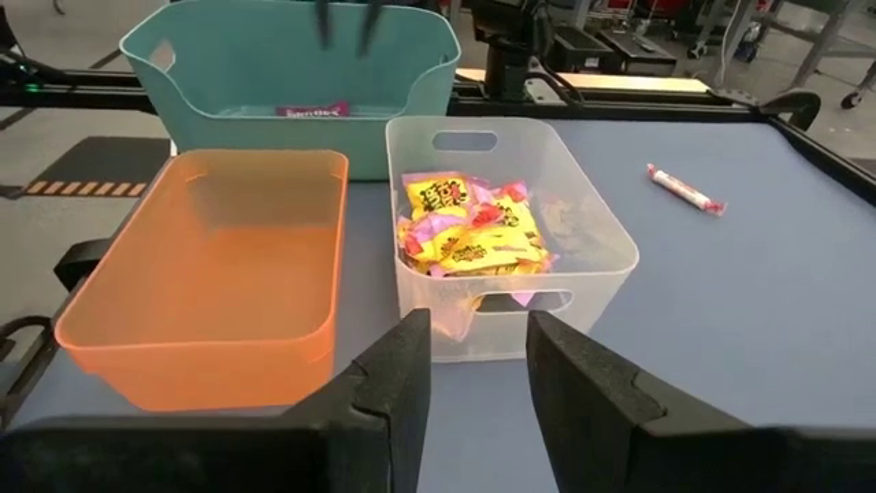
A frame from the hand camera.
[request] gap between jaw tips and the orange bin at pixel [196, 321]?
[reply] 253mm.
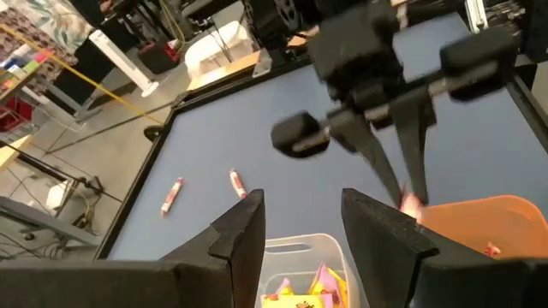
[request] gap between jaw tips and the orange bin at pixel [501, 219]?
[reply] 234mm.
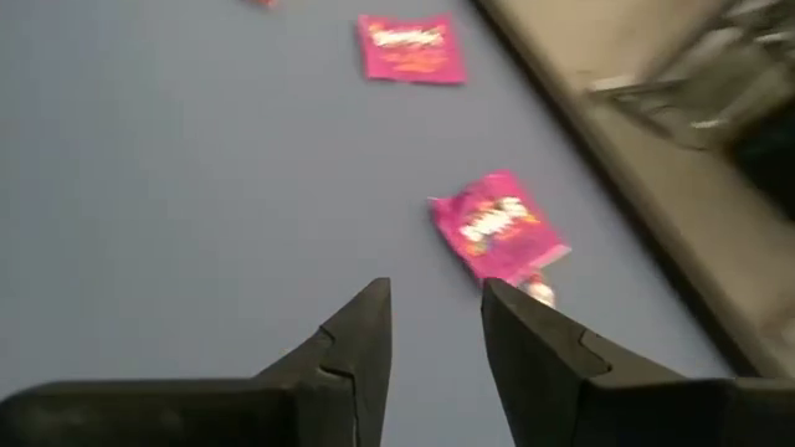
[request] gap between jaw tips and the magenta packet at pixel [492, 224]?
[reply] 163mm.
